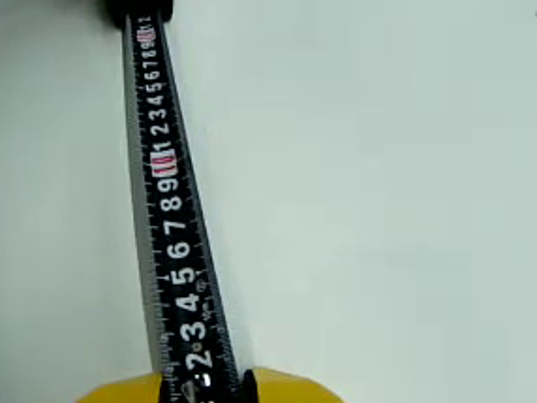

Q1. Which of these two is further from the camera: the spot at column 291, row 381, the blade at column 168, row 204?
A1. blade at column 168, row 204

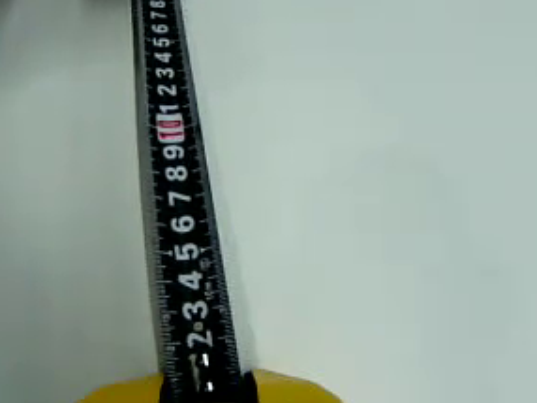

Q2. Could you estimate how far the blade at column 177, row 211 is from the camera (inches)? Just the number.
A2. 5.1

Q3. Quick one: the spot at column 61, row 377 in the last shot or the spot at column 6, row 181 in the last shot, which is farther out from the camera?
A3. spot at column 6, row 181 in the last shot

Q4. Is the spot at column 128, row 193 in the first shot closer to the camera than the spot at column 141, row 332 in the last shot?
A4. no

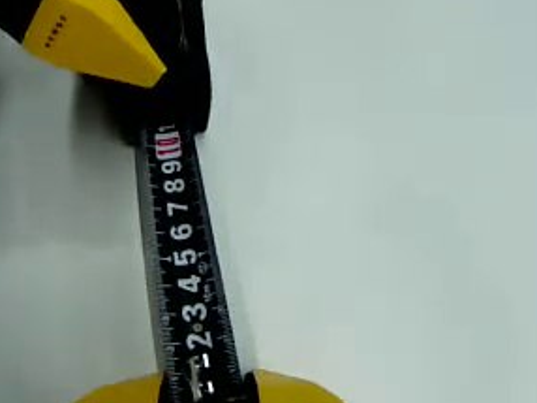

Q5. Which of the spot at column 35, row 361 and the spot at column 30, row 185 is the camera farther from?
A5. spot at column 30, row 185

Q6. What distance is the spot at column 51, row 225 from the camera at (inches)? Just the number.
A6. 5.9

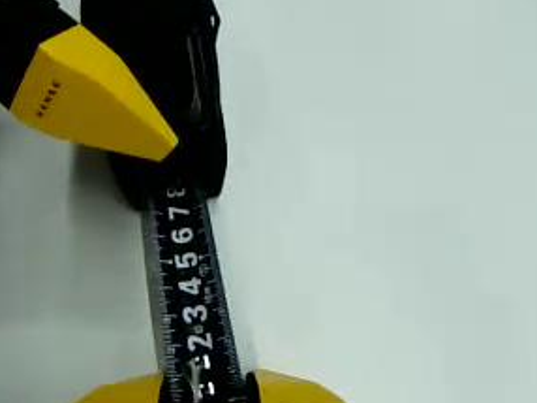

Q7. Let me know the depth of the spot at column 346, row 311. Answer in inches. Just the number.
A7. 5.6

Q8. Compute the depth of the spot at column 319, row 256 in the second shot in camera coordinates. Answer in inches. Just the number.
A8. 5.8

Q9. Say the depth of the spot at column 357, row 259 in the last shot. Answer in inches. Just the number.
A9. 6.1

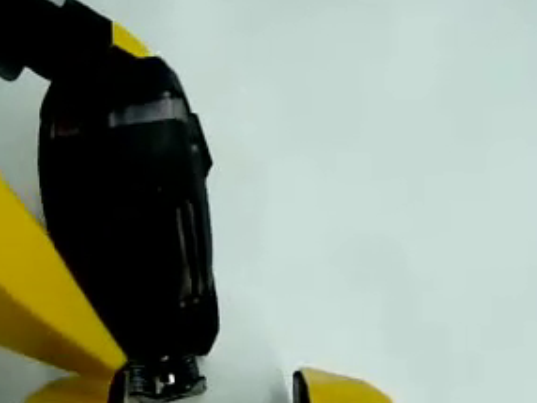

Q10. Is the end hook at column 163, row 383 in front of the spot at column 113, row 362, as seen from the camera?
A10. no

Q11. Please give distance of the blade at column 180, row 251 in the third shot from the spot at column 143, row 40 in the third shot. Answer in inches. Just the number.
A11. 2.9

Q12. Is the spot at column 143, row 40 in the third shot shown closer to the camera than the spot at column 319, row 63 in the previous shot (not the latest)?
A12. yes

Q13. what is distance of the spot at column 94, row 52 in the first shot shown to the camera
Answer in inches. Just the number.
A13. 8.6

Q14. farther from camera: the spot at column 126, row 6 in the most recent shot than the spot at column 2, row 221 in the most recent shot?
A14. yes

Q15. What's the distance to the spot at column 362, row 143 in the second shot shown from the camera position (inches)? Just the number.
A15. 6.6

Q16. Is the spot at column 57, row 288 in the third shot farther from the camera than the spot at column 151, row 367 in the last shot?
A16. yes

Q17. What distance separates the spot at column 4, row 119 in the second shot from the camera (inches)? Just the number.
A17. 6.3

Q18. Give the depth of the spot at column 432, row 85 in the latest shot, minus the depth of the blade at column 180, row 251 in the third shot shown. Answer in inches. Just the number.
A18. 5.6

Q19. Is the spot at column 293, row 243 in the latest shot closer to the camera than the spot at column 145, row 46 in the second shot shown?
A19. no

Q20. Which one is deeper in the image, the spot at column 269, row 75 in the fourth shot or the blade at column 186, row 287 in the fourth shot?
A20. spot at column 269, row 75 in the fourth shot

